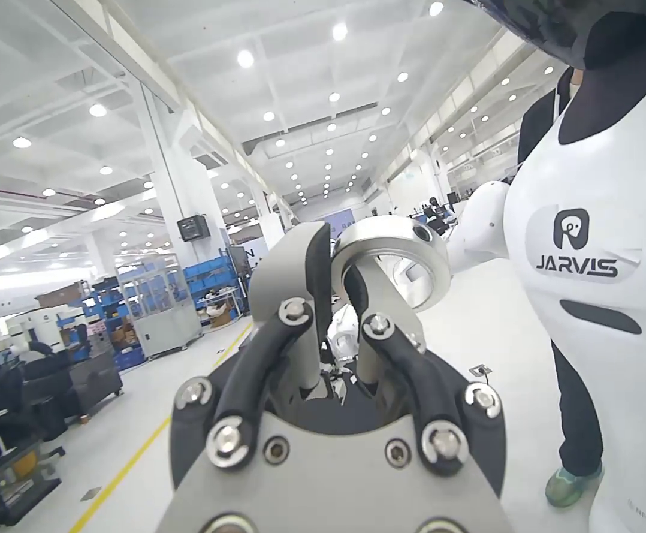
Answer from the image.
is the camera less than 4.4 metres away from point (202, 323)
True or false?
false
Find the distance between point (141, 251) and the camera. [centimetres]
758.9 centimetres
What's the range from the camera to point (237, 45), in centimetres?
451.7 centimetres
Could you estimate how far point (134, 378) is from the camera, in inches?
195.8 inches
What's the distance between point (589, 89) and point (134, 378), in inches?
245.1 inches
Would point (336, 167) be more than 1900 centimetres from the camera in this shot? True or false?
false
